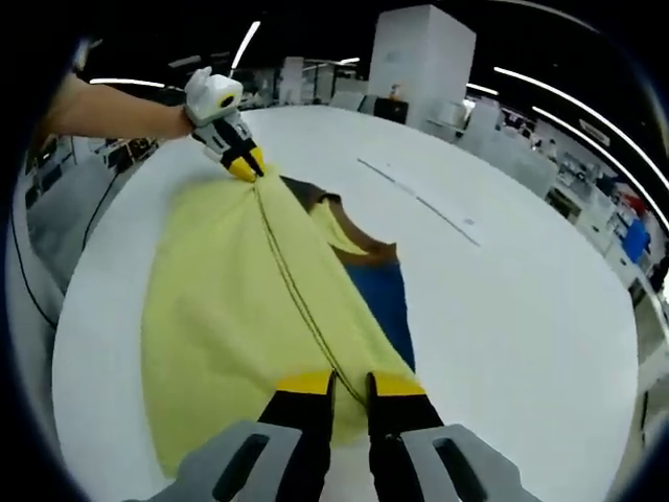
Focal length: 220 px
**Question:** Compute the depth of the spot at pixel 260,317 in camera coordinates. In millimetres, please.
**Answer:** It's about 129 millimetres away.

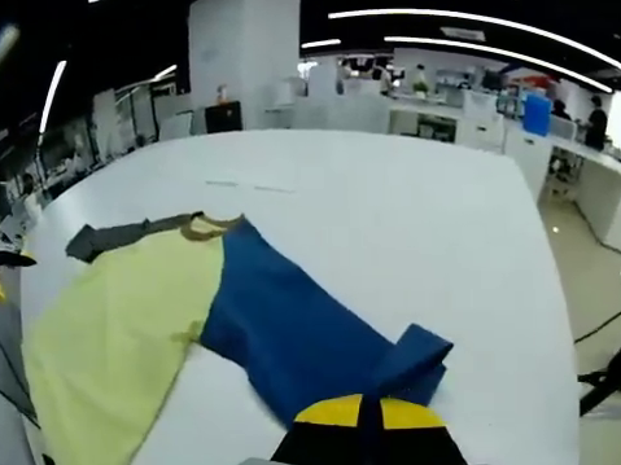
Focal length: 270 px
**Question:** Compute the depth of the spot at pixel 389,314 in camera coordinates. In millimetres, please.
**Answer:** It's about 236 millimetres away.

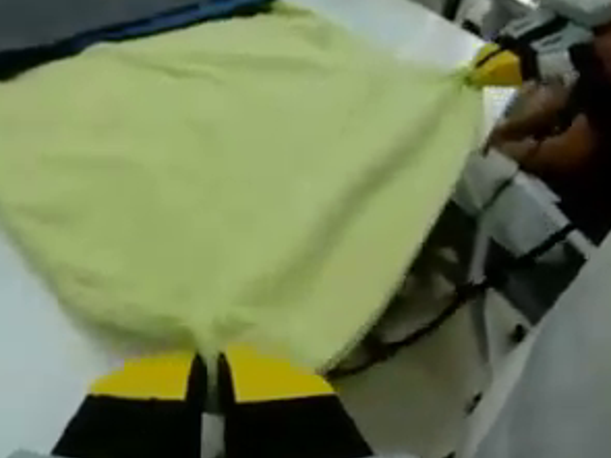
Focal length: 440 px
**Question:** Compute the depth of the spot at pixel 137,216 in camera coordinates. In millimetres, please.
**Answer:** It's about 183 millimetres away.

